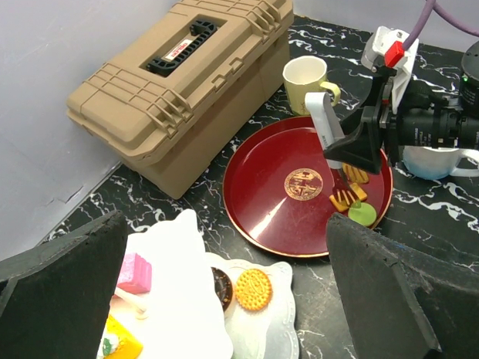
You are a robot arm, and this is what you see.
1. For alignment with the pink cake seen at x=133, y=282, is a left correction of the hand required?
yes
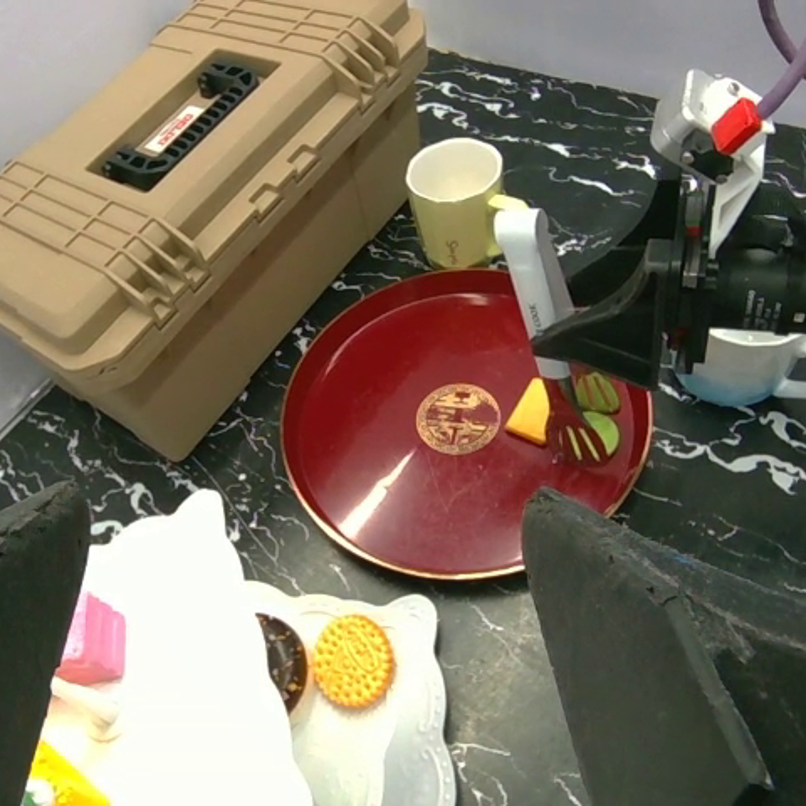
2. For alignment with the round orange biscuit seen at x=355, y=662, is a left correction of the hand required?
no
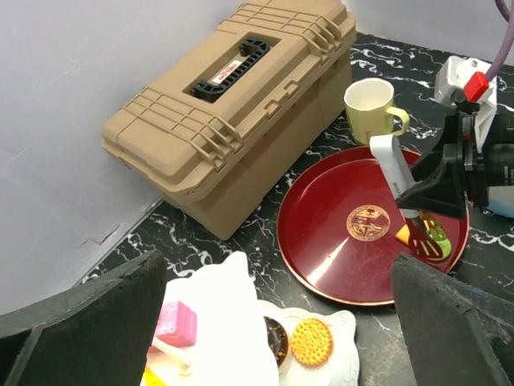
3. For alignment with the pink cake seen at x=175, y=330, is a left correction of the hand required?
yes
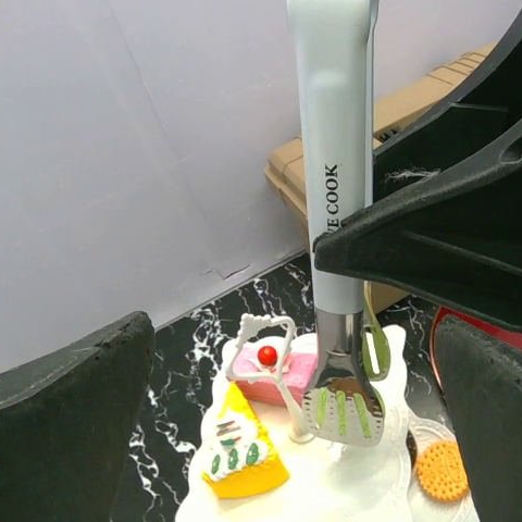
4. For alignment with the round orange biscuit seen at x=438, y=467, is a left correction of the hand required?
no
